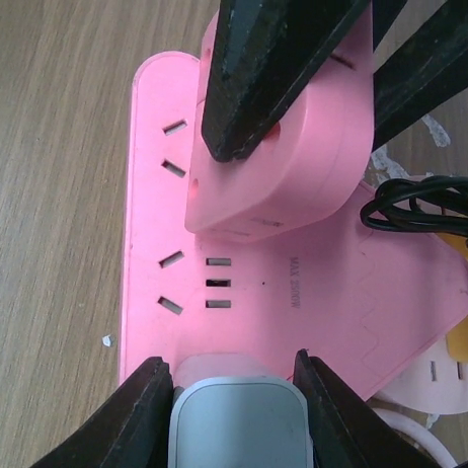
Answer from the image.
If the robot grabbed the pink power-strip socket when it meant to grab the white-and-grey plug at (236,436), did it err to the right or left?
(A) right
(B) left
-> (A) right
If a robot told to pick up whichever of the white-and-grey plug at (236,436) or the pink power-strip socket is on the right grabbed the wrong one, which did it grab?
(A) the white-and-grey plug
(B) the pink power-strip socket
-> (A) the white-and-grey plug
